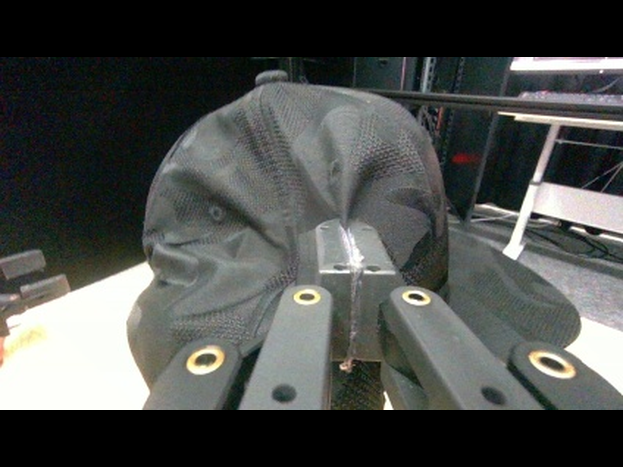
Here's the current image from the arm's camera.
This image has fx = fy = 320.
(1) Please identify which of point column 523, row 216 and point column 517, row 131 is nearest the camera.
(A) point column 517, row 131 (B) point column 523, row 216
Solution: B
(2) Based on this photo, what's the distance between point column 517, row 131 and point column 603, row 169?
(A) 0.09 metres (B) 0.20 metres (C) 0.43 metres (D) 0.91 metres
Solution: C
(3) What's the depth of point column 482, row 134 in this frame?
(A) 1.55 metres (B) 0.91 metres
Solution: A
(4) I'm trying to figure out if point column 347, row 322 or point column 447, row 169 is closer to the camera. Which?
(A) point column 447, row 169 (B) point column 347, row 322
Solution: B
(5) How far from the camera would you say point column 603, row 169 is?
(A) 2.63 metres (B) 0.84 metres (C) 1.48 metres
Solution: C
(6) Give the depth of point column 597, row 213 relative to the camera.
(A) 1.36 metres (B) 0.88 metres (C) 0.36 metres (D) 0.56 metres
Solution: A
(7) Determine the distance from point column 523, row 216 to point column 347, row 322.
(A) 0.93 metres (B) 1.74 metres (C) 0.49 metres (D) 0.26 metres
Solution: B
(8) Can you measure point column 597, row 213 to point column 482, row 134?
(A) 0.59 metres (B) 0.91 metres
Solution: A
